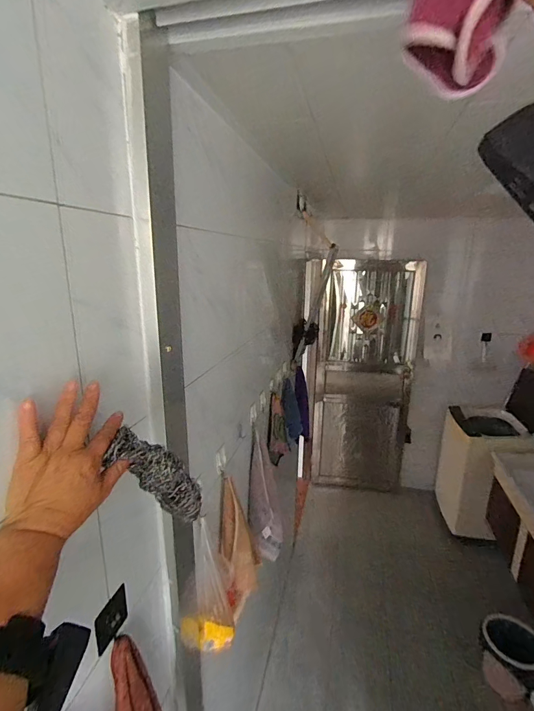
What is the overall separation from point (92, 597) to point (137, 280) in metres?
0.438

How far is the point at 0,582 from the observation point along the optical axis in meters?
0.305

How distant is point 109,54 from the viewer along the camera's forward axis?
45.1 cm

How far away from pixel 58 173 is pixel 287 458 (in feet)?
7.475

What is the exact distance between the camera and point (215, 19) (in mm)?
489

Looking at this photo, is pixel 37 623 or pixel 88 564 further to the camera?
pixel 88 564

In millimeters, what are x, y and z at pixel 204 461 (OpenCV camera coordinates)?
(-142, 241, 835)

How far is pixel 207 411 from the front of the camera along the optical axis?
0.833 meters

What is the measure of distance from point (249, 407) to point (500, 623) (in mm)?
1774

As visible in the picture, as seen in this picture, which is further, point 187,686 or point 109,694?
point 187,686

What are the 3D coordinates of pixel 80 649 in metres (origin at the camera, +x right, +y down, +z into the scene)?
(-0.168, 0.265, 0.330)

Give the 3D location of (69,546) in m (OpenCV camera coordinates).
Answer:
(-0.230, 0.223, 0.426)

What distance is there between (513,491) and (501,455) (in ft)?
0.655

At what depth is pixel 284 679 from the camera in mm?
1939

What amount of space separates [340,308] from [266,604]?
6.652ft

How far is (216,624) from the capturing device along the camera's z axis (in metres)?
0.810

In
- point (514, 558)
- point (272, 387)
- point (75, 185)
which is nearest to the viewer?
point (75, 185)

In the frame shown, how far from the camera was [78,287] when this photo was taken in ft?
1.402

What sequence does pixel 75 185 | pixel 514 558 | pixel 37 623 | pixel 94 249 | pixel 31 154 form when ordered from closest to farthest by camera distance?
pixel 37 623, pixel 31 154, pixel 75 185, pixel 94 249, pixel 514 558

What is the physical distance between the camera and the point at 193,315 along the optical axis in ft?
2.476

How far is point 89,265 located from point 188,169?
19.49 inches

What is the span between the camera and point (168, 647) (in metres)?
0.721

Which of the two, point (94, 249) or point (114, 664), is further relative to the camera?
point (114, 664)
